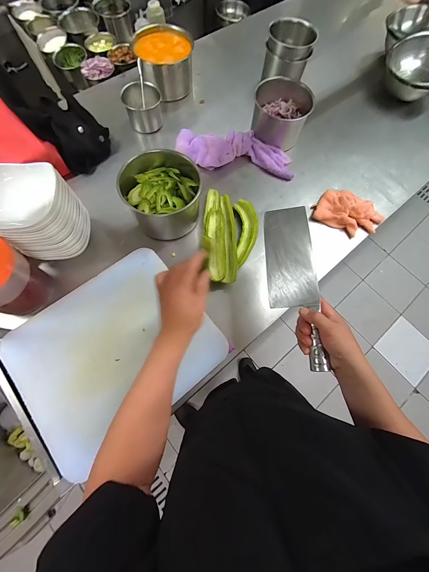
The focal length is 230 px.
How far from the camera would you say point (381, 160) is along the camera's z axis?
2.466 ft

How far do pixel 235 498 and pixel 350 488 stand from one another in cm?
10.9

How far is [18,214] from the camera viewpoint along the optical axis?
1.499ft

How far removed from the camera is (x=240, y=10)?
1.571 metres

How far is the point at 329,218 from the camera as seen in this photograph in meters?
0.661

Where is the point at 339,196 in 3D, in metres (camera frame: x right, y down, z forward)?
(0.362, -0.259, 0.668)

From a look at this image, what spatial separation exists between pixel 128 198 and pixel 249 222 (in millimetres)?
326

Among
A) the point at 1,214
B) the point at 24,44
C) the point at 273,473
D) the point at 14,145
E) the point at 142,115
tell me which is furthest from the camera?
the point at 24,44

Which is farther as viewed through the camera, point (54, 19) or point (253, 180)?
point (54, 19)

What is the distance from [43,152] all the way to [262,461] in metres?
0.829

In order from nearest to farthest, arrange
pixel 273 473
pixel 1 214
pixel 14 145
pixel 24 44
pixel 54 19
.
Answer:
pixel 273 473
pixel 1 214
pixel 14 145
pixel 54 19
pixel 24 44

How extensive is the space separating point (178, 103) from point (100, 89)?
10.48 inches

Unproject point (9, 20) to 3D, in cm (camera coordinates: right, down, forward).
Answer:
(-93.3, -121.0, 105.3)

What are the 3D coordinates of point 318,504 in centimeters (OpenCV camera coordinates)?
(8.8, 18.5, 19.6)

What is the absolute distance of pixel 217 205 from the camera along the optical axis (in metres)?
0.666

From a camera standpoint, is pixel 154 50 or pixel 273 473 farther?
pixel 154 50

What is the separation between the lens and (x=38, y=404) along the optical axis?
460mm

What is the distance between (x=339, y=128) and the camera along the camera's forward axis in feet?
2.534

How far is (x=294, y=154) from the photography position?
0.774 m

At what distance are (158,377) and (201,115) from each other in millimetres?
921

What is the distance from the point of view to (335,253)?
66.7 cm

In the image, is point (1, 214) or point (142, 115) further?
point (142, 115)

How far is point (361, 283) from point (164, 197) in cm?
139.8
